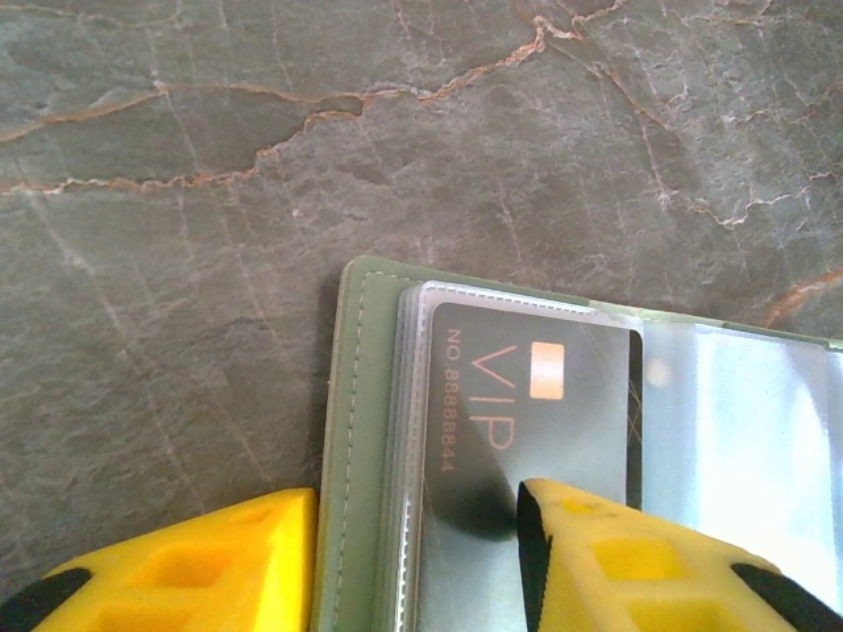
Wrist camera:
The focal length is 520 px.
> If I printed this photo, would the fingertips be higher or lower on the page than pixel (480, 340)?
Lower.
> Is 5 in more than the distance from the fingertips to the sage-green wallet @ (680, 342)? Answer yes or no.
Yes.
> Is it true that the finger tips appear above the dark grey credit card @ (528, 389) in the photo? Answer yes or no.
No.
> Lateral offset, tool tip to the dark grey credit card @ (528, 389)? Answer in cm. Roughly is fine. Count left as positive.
-2
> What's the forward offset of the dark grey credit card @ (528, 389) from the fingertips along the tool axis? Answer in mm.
15
